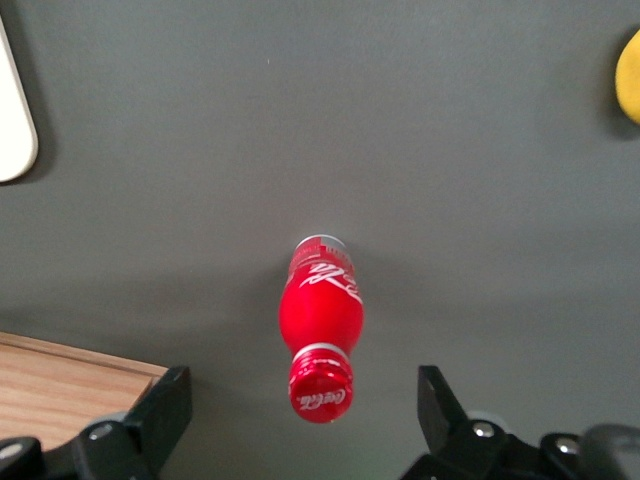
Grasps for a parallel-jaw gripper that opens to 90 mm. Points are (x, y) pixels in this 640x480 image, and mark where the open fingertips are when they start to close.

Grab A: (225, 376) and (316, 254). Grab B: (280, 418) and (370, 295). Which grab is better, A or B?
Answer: B

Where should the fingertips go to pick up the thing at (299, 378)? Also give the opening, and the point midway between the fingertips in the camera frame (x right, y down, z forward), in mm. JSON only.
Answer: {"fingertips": [[269, 301], [383, 385]], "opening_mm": 73, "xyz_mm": [2, 52, 190]}

